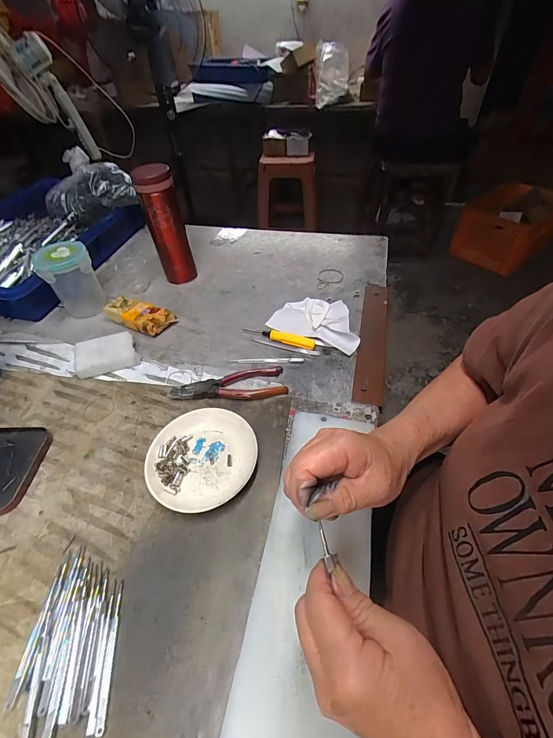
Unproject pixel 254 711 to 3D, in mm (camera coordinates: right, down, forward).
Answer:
(-15, 240, 235)

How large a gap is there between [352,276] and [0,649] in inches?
24.54

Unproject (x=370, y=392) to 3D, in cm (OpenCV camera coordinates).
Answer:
(11.9, 3.0, 42.2)

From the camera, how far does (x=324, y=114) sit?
147.1cm

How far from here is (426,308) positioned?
143.1 centimetres

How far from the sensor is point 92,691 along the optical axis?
0.248 m

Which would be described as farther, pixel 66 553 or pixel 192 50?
pixel 192 50

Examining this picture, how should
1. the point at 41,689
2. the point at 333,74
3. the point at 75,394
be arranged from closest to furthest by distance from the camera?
the point at 41,689
the point at 75,394
the point at 333,74

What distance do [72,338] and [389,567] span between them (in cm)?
54.6

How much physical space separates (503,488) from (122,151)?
7.302ft

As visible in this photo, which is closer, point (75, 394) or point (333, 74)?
point (75, 394)

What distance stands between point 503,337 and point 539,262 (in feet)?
5.033

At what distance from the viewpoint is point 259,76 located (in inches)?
59.84

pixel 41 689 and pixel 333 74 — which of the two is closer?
pixel 41 689

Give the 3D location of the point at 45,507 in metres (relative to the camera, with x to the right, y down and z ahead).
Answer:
(-0.242, 0.145, 0.350)

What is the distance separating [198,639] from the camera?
10.64 inches

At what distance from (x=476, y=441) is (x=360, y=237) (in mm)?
527

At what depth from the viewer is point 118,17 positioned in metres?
1.240

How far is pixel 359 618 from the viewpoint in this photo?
200 mm

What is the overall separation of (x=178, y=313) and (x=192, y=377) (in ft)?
0.505

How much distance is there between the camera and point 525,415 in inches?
8.55

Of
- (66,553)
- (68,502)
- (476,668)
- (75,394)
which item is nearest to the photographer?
(476,668)

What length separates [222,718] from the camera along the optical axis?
9.32 inches
